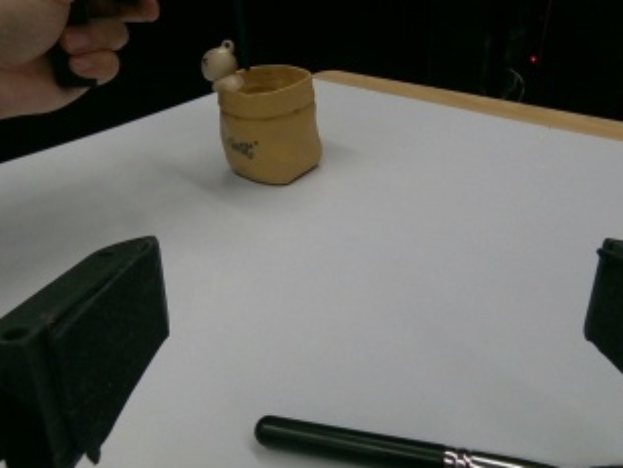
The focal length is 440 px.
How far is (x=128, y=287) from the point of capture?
7.5 centimetres

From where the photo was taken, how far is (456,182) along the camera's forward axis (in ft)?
1.073

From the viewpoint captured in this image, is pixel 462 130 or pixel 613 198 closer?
pixel 613 198

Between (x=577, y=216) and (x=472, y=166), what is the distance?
3.70 inches

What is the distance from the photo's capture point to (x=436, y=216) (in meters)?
0.294

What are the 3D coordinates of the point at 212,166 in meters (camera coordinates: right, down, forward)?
(-0.089, -0.061, 0.403)

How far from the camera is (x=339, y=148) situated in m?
0.400

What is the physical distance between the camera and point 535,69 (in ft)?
5.667

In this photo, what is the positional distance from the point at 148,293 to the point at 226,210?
0.843 feet

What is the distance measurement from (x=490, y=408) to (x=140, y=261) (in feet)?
0.511

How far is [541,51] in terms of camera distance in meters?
1.708

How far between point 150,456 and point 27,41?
0.781 ft

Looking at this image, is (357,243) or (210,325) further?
(357,243)

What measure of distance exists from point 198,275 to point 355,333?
0.110 m

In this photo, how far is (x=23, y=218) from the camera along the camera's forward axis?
1.182ft

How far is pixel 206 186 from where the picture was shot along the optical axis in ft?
1.220

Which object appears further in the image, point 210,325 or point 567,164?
point 567,164

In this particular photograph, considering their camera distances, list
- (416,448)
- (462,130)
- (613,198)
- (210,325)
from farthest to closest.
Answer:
1. (462,130)
2. (613,198)
3. (210,325)
4. (416,448)

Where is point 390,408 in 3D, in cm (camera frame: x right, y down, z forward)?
(3.3, 7.3, 18.2)

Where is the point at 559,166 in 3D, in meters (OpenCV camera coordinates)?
(0.192, -0.052, 0.328)

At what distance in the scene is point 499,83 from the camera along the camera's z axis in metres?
1.751

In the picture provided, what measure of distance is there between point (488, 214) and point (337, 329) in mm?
138

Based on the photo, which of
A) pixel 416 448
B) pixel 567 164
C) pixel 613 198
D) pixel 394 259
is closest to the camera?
pixel 416 448
